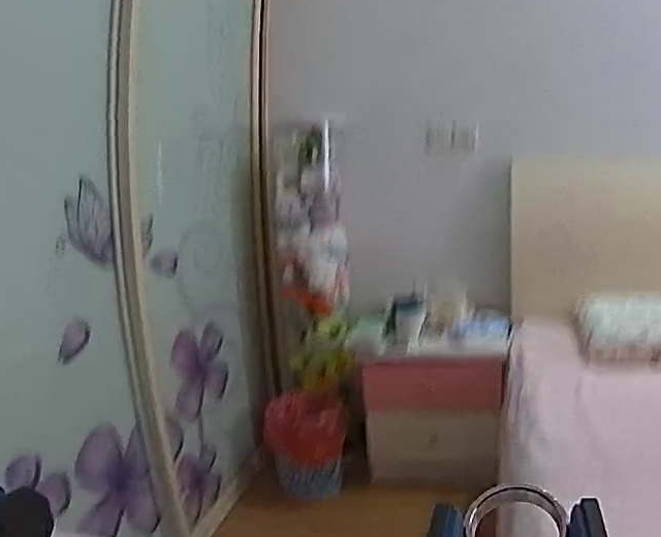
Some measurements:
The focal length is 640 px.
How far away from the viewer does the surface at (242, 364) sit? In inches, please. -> 84.6
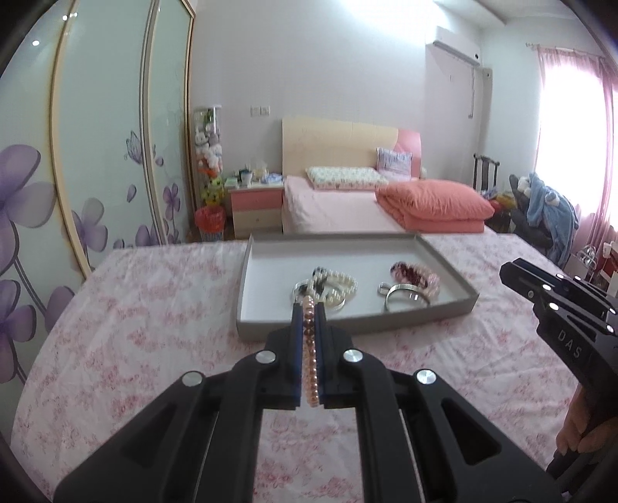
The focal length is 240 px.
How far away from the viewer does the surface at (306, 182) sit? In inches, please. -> 78.4
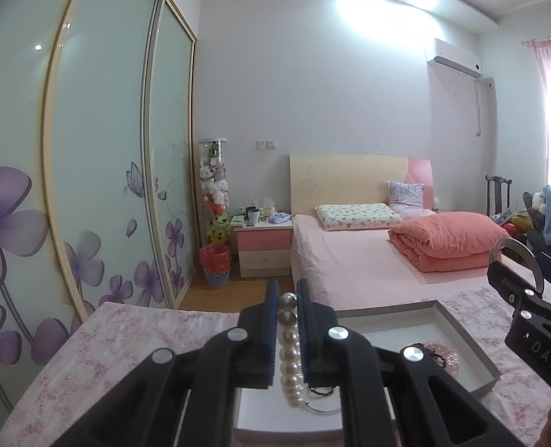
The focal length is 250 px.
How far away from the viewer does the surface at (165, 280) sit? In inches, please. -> 58.4
